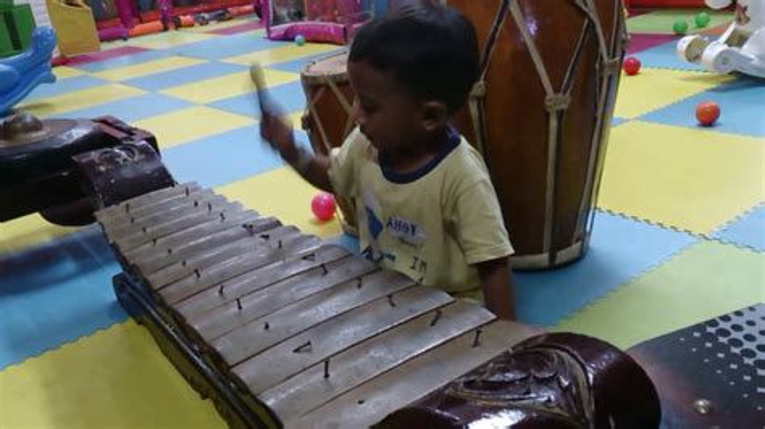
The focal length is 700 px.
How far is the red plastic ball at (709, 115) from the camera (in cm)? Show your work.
Endpoints: (708, 101), (708, 127)
Physical size ≈ 9.9 cm
Size in pixels = 127 − 101 = 26 px
Depth = focal length × physical size / size in pixels = 700 × 9.9 / 26 = 266.5 cm
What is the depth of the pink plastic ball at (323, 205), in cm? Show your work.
Endpoints: (323, 192), (323, 222)
Physical size ≈ 9.6 cm
Size in pixels = 222 − 192 = 30 px
Depth = focal length × physical size / size in pixels = 700 × 9.6 / 30 = 224.0 cm
